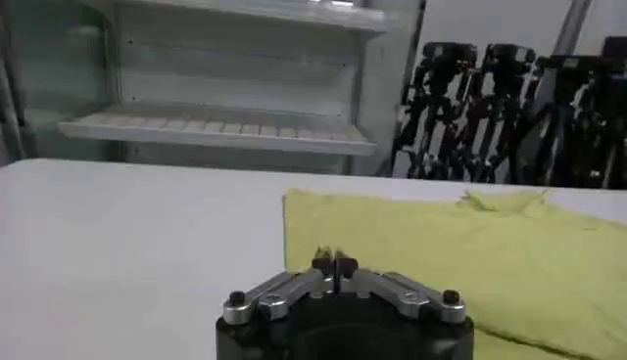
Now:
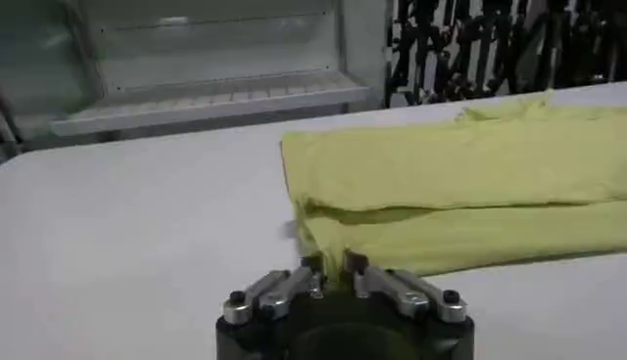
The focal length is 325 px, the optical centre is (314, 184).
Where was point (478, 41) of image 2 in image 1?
[486, 119]
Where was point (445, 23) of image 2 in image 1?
[457, 98]
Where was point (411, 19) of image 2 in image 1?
[426, 86]
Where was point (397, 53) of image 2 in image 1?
[408, 115]
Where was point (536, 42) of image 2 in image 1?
[540, 126]
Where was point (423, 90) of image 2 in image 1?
[428, 154]
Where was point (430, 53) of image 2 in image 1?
[439, 122]
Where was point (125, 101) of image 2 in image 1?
[138, 112]
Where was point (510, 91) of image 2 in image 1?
[511, 171]
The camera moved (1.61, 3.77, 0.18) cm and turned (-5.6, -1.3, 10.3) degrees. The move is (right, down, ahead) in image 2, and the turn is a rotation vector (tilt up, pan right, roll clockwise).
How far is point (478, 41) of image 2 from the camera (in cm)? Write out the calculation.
Match in image 1: (486, 119)
Lens distortion: small
Without the rotation = (486, 119) rotated by (5.6, 1.3, -10.3) degrees = (483, 52)
Shift in y = 52 - 41 = 11 px
Pixels from centre = 52 - 184 = -132 px
Depth = (focal length · move down - pixels from centre · move ahead) / shift = (325 · 3.77 - (-132) · 0.18) / 11 = (1225.25 - (-23.76)) / 11 = 1249.01 / 11 = 113.5 cm
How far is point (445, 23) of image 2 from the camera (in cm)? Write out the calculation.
Match in image 1: (457, 98)
Lens distortion: small
Without the rotation = (457, 98) rotated by (5.6, 1.3, -10.3) degrees = (450, 36)
Shift in y = 36 - 23 = 13 px
Pixels from centre = 36 - 184 = -148 px
Depth = (focal length · move down - pixels from centre · move ahead) / shift = (325 · 3.77 - (-148) · 0.18) / 13 = (1225.25 - (-26.64)) / 13 = 1251.89 / 13 = 96.3 cm
